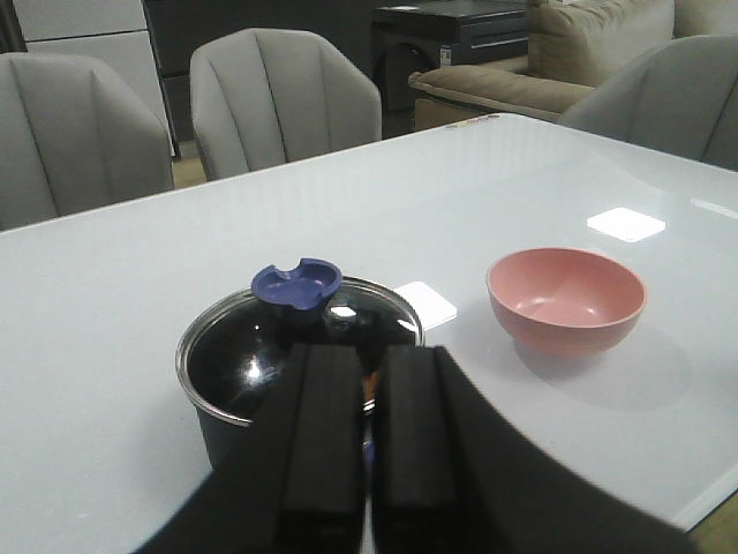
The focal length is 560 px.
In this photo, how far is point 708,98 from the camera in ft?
3.224

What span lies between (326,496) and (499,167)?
2.932 ft

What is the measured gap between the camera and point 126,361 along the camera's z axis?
53.1 cm

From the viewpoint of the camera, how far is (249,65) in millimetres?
1376

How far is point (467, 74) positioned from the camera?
71.69 inches

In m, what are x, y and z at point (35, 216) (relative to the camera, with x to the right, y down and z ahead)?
(-0.724, -0.075, 1.234)

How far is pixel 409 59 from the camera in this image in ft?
7.357

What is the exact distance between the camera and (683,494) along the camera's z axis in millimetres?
376

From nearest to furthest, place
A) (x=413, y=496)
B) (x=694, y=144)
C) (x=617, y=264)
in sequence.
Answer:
(x=413, y=496), (x=617, y=264), (x=694, y=144)

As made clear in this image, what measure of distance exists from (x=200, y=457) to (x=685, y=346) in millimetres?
423

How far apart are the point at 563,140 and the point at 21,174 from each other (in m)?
1.101

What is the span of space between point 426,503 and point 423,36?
226.4 cm

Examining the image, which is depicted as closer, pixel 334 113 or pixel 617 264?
pixel 617 264

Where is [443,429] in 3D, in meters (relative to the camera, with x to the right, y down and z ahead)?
(0.012, 0.029, 0.091)

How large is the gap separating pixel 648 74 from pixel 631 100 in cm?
5.3

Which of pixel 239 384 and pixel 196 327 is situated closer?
pixel 239 384

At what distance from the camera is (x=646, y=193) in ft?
2.652

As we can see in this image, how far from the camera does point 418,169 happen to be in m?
0.937

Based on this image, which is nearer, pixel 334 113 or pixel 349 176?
pixel 349 176

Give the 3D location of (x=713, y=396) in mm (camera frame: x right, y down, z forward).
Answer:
(273, 115, 454)

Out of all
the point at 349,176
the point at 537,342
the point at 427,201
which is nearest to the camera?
the point at 537,342

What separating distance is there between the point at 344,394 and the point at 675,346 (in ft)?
1.643

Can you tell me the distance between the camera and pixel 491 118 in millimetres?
1179
